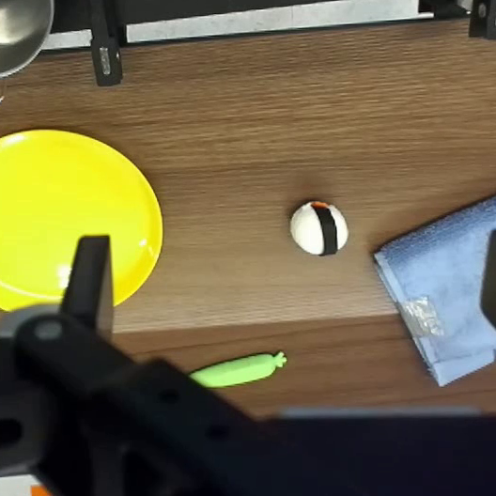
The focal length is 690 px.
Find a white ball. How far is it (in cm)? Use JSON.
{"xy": [317, 221], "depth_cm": 57.6}
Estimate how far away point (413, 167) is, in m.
0.594
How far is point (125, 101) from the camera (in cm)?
55.4
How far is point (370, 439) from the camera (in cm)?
9.2
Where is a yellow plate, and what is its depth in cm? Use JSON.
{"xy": [46, 188], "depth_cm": 58.4}
